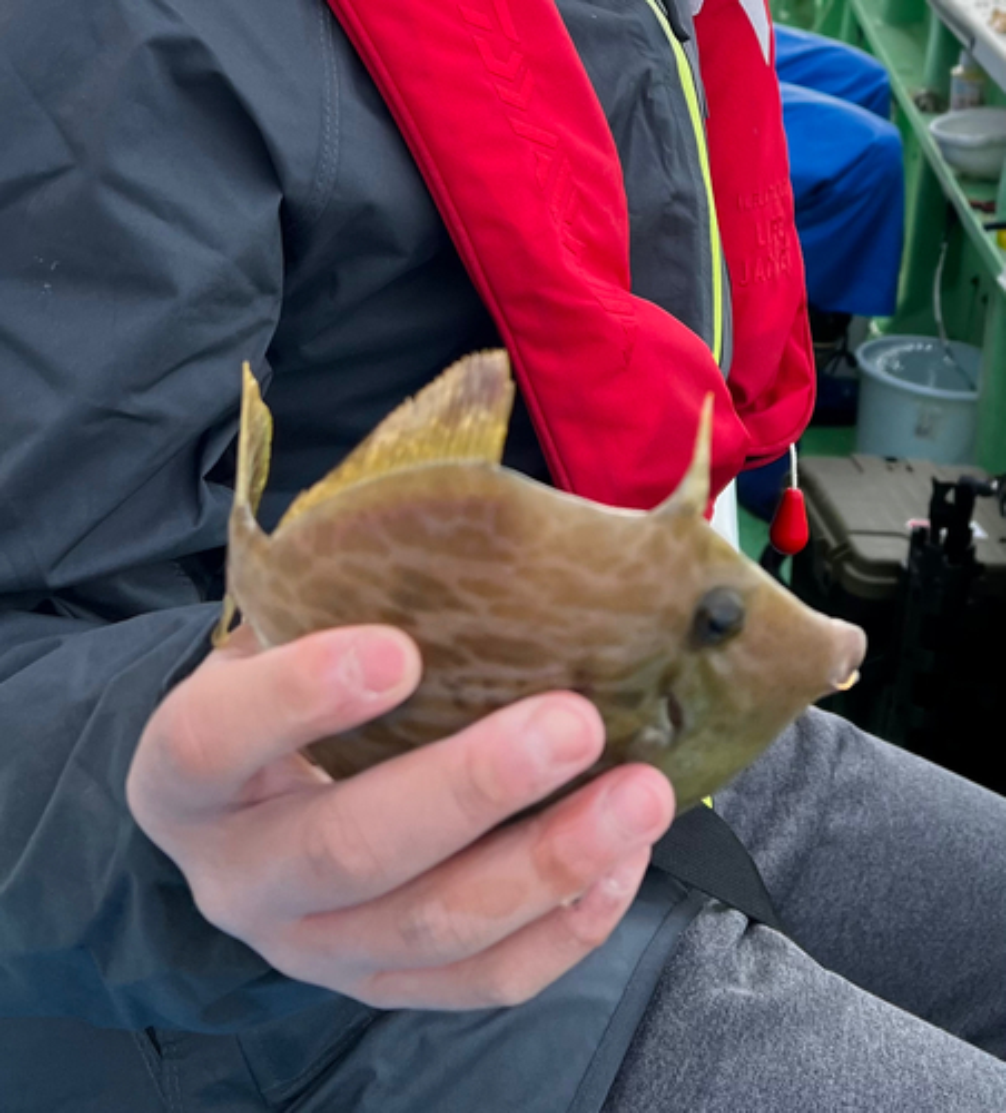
Input: How wide is the white bucket from the gripper's point of view? Tell me briefly.
Output: The width of the white bucket is 0.9ft.
Input: Checking: how far is the white bucket from my camera right now? Tell me briefly.
Output: In camera coordinates, the white bucket has a depth of 11.7ft.
